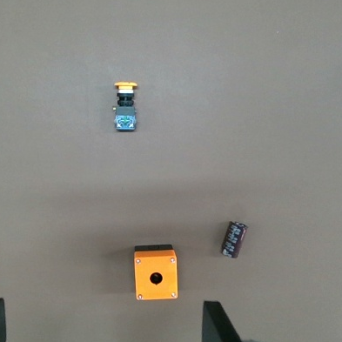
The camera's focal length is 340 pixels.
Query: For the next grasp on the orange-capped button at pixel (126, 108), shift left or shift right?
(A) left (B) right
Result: (B)
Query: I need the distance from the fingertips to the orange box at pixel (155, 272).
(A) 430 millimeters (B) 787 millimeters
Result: (A)
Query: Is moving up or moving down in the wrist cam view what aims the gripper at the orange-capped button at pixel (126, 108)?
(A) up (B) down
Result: (A)
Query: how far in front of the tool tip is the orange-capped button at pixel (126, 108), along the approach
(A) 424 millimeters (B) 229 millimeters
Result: (A)
